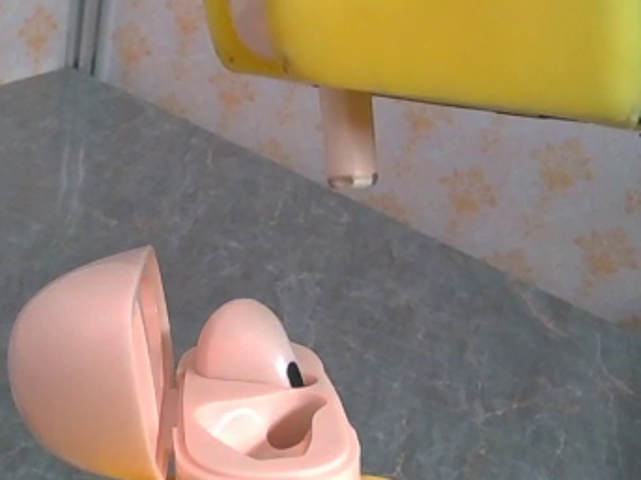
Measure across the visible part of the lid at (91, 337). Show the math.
Actual size ≈ 2.2 cm
Endpoints: (91, 264), (91, 471)
Size in the image = 471 - 264 = 207 px
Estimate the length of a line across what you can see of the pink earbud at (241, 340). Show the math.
Actual size ≈ 1.2 cm
Endpoints: (200, 335), (291, 347)
Size in the image = √((291 - 200)² + (347 - 335)²) = 92 px
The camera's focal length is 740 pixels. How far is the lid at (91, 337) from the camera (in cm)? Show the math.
Depth = focal length × actual size / size in the image = 740 × 2.2 / 207 = 7.9 cm
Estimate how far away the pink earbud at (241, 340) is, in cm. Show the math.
Depth = focal length × actual size / size in the image = 740 × 1.2 / 92 = 9.7 cm
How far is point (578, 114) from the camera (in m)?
0.074
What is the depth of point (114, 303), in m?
0.074
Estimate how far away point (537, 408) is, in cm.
53.3
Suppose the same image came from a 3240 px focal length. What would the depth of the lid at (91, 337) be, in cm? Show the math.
Depth = focal length × actual size / size in the image = 3240 × 2.2 / 207 = 34.4 cm
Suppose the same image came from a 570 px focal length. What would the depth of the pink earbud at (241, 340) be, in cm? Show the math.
Depth = focal length × actual size / size in the image = 570 × 1.2 / 92 = 7.4 cm
